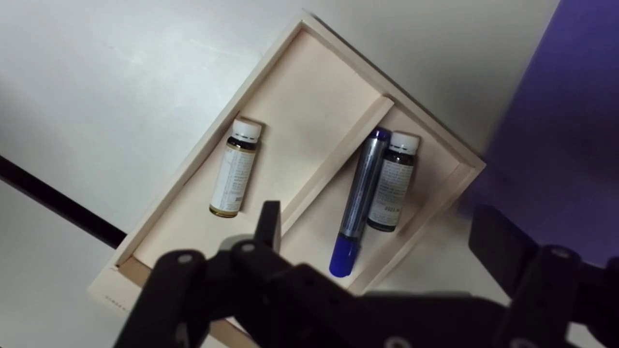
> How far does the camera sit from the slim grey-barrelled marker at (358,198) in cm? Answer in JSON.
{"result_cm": 28.4}
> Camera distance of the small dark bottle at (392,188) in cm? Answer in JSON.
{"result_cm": 27.6}
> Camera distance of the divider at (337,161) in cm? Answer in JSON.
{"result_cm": 28.0}
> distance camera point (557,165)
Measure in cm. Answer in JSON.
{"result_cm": 29.3}
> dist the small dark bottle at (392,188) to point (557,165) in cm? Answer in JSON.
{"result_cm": 14.2}
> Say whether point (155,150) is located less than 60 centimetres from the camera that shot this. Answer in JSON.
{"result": true}
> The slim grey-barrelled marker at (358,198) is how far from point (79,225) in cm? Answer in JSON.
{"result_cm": 24.6}
